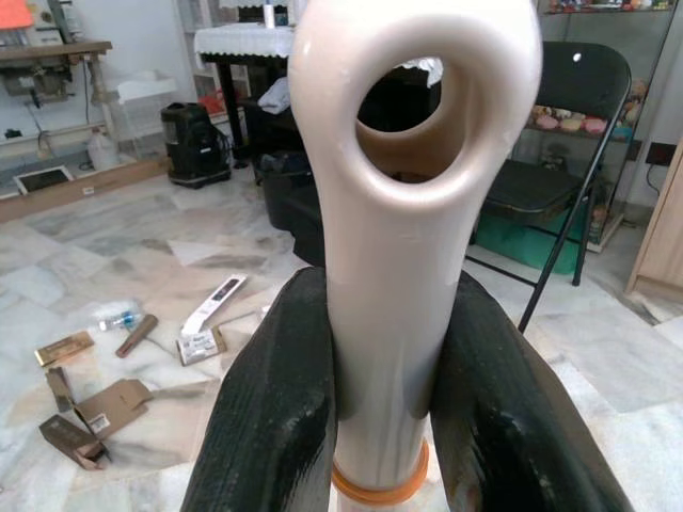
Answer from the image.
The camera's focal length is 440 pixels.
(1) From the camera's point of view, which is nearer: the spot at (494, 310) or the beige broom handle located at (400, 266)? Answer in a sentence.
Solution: Looking at the spot at (494, 310) and the beige broom handle located at (400, 266), the camera sits closer to the beige broom handle located at (400, 266).
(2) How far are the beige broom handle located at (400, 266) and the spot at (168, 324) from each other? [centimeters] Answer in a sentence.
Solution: In the real scene, the beige broom handle located at (400, 266) and the spot at (168, 324) are separated by 142.5 cm, point to point.
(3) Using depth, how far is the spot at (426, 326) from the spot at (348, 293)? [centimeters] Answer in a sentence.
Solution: The distance separating the spot at (426, 326) and the spot at (348, 293) is roughly 1.4 cm.
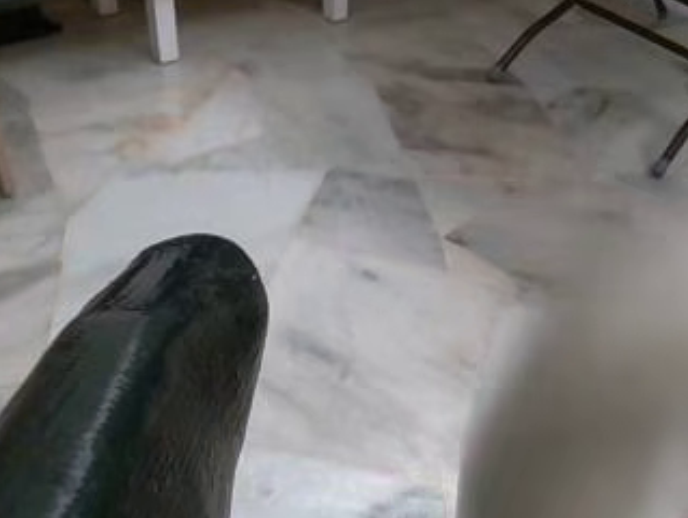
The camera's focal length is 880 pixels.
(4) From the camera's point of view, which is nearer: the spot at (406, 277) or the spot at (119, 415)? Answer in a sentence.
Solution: Looking at the spot at (406, 277) and the spot at (119, 415), the camera sits closer to the spot at (119, 415).
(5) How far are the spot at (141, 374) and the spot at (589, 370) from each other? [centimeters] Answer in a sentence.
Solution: In the real scene, the spot at (141, 374) and the spot at (589, 370) are separated by 8.6 cm, point to point.
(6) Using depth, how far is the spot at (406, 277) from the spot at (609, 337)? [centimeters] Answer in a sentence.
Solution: The distance separating the spot at (406, 277) and the spot at (609, 337) is roughly 111.2 cm.
